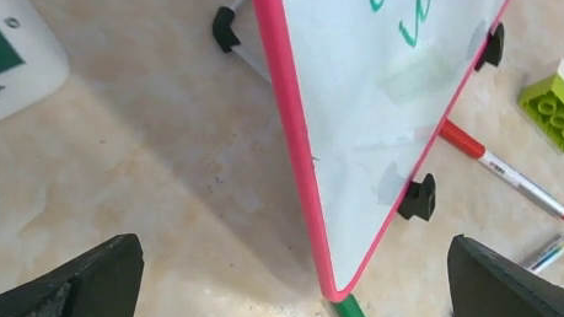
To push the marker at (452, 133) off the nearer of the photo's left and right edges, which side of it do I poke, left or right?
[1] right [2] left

2

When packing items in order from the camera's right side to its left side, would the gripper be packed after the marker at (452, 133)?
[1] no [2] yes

2

